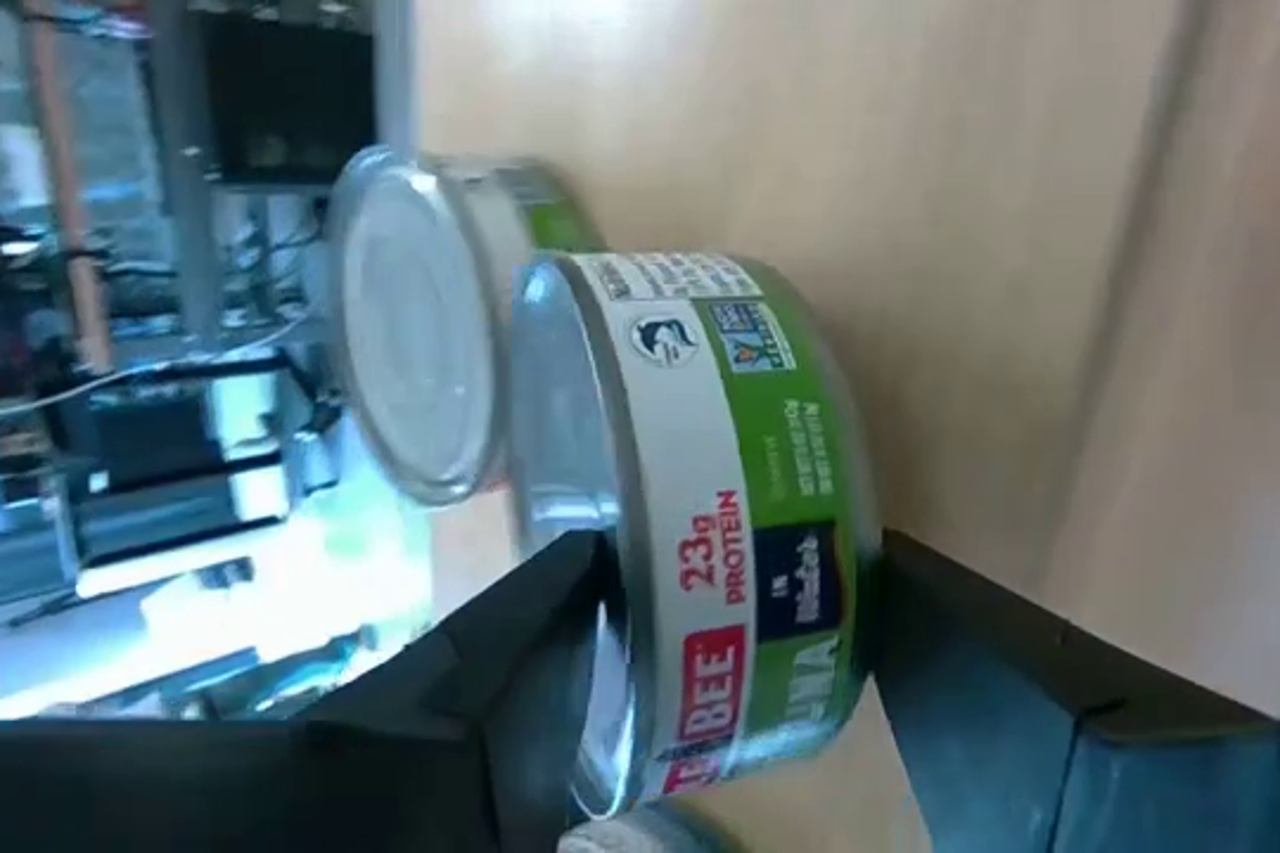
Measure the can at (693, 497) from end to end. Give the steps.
Real size ≈ 7.2 cm
Endpoints: (642, 254), (751, 769)
Size in pixels = √((751 − 642)² + (769 − 254)²) = 526 px
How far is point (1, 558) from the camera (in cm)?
334.7
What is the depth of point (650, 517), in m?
0.089
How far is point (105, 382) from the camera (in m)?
2.728
